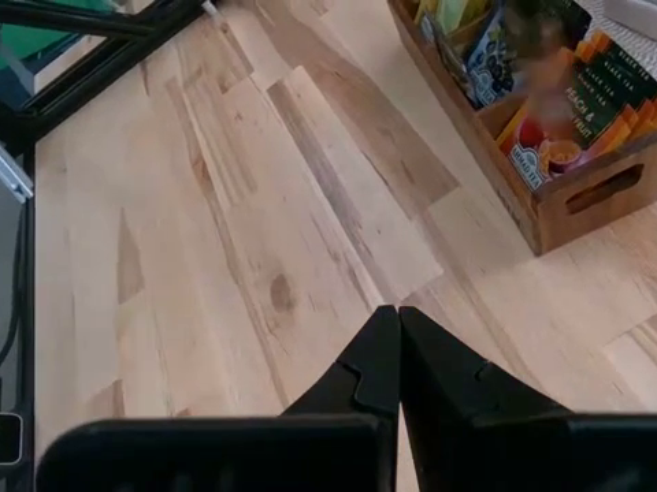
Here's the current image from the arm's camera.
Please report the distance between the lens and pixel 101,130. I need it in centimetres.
56.7 centimetres
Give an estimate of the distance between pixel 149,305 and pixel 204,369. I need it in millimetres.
93 millimetres
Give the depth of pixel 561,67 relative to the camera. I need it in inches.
9.4 inches
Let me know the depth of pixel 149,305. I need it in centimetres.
39.3 centimetres
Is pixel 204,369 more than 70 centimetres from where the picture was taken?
No
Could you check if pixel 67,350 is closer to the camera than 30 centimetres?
No
